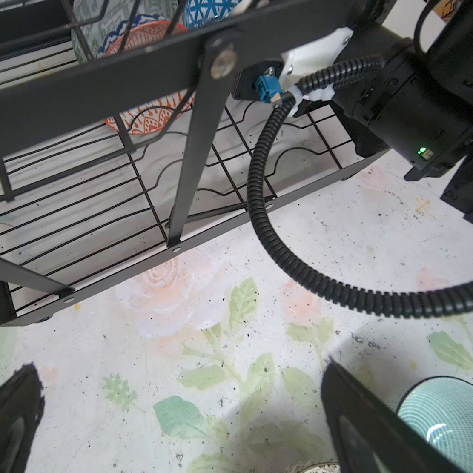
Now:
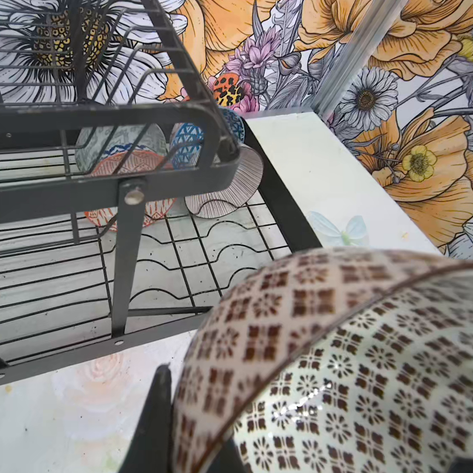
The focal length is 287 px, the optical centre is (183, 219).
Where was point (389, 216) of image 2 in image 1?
hidden
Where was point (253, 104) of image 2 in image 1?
out of view
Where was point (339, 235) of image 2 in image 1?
hidden
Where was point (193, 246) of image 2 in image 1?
[229, 133]
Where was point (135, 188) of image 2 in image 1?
[227, 47]
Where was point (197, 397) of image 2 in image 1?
moved
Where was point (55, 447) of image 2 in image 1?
[134, 346]
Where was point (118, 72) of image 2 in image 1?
out of view
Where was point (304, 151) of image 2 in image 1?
out of view
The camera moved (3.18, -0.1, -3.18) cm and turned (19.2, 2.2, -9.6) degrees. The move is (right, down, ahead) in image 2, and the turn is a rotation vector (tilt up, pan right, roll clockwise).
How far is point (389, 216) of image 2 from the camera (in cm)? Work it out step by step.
Same point in image 1: hidden, so can't triangulate
Depth ≈ 51.4 cm
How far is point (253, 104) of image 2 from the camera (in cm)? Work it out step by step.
Same point in image 1: out of view, so can't triangulate
Depth ≈ 62.9 cm
